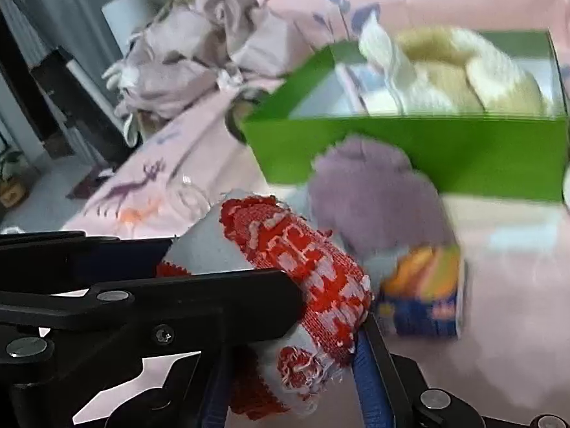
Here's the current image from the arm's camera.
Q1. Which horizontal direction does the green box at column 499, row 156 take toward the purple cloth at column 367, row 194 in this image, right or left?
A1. left

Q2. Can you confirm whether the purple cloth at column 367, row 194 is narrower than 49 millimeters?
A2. no

